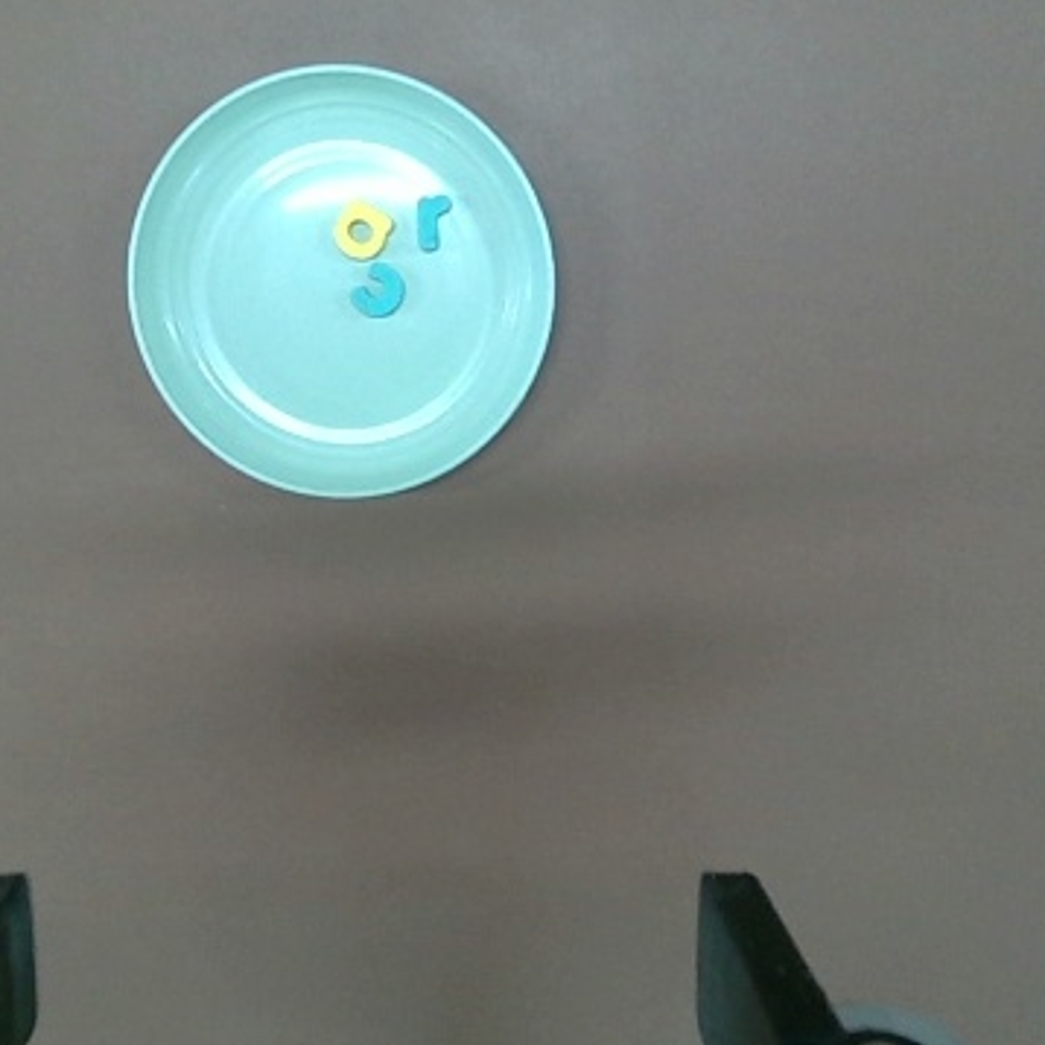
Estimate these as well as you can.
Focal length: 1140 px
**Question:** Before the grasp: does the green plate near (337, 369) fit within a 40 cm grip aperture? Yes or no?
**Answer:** Yes.

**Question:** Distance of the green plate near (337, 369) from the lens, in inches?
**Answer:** 21

